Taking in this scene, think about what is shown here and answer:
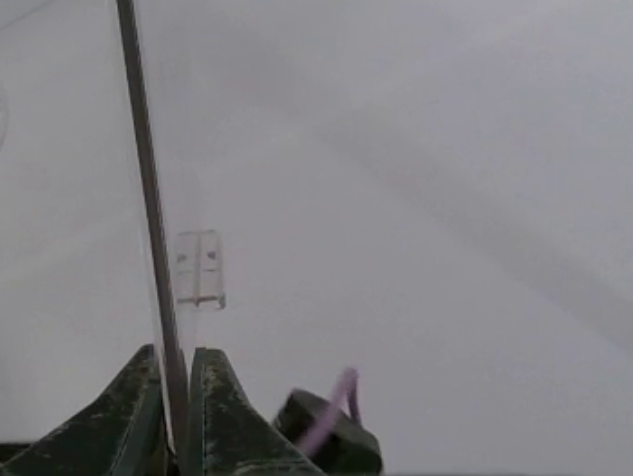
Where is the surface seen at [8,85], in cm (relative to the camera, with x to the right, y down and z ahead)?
(-34.6, -17.2, 76.8)

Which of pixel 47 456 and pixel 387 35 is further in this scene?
pixel 387 35

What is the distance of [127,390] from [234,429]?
0.081 feet

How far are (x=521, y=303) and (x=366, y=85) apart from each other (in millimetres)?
274

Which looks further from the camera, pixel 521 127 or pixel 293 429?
pixel 521 127

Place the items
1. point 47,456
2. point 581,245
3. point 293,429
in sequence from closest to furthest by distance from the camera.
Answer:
point 47,456 < point 293,429 < point 581,245

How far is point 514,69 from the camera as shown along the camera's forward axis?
0.760 meters

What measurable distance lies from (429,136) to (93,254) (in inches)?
15.00

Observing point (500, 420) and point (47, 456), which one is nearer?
point (47, 456)

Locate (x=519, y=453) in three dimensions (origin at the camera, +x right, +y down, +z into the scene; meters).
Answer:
(0.208, 0.223, 0.757)

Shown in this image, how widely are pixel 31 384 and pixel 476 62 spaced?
0.593 m

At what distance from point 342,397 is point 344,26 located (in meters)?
0.386

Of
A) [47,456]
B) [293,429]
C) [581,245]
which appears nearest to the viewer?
[47,456]

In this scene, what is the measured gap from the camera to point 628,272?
75.7cm

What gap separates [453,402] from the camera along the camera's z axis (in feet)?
2.492

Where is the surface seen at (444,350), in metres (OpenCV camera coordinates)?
(0.130, 0.118, 0.760)

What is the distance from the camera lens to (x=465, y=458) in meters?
0.759

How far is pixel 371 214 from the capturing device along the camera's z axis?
0.763m

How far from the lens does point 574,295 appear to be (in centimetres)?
75.8

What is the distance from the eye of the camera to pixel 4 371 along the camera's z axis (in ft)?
2.524

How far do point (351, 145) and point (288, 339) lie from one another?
0.704ft

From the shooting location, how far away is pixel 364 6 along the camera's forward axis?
2.504ft

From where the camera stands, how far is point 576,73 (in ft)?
2.488
